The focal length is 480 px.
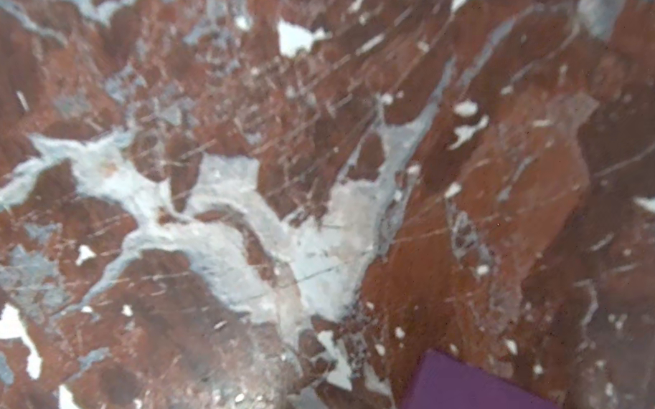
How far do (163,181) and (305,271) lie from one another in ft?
0.107

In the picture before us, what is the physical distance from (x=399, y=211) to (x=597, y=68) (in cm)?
4.0

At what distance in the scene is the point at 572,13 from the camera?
0.262 ft

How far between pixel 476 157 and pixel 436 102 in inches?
0.45

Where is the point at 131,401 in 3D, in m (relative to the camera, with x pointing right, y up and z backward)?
(-0.044, -0.043, -0.110)

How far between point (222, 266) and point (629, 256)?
7.8cm

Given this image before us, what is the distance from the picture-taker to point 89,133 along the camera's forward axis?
4.08 inches

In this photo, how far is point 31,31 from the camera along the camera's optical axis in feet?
0.340

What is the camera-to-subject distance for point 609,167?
0.265ft

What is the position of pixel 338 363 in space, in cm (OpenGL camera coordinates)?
(0.2, -3.1, -9.7)

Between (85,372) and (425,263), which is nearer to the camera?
(425,263)

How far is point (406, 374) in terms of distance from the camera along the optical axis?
9.4cm

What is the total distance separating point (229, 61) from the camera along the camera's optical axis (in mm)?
95

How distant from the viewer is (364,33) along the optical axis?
8.9 cm

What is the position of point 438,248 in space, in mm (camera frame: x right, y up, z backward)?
(21, -8, -90)

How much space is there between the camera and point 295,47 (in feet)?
0.301

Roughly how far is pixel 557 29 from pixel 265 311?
0.237ft

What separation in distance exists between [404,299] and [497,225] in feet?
0.072

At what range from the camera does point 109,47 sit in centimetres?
10.0

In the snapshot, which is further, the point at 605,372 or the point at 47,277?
the point at 47,277

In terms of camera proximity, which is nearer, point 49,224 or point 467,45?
point 467,45
